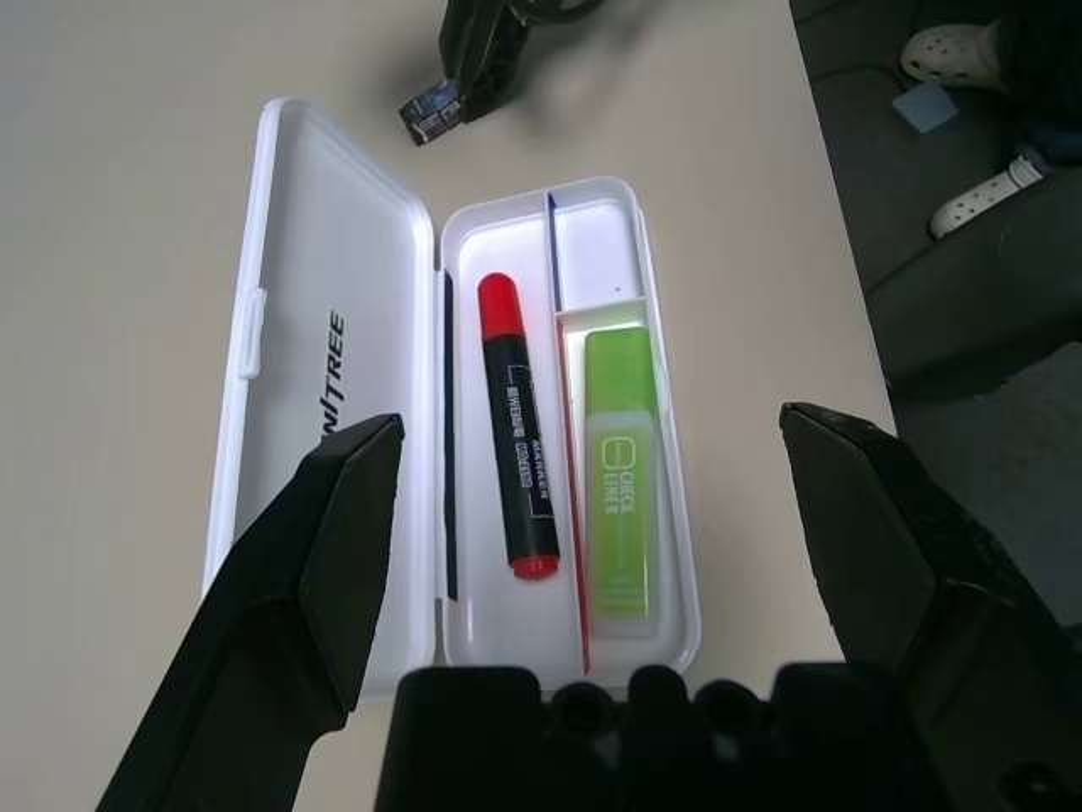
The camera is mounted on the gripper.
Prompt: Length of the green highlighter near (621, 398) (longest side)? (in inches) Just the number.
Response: 4.3

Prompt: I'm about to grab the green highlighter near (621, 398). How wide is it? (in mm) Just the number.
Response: 24

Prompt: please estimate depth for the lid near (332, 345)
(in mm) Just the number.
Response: 225

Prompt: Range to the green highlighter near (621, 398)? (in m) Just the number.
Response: 0.242

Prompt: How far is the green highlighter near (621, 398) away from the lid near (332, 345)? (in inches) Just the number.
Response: 4.0

